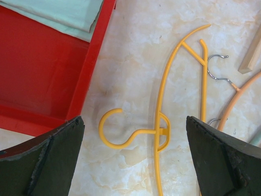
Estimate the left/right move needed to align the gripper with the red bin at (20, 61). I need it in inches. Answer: 6.9 in left
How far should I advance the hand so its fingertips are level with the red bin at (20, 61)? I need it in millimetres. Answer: 135 mm
